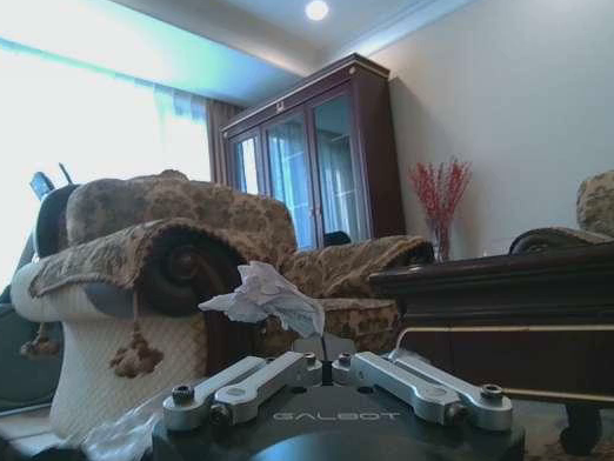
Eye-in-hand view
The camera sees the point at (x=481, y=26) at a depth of 115.4 in.
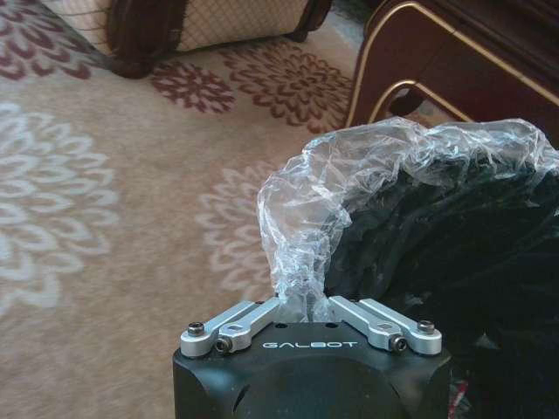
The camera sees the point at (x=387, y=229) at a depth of 8.6 in.
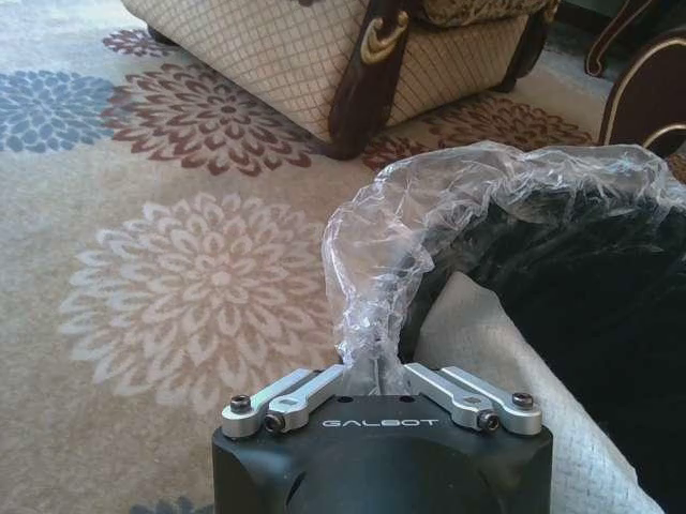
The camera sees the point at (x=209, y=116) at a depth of 39.5 in.
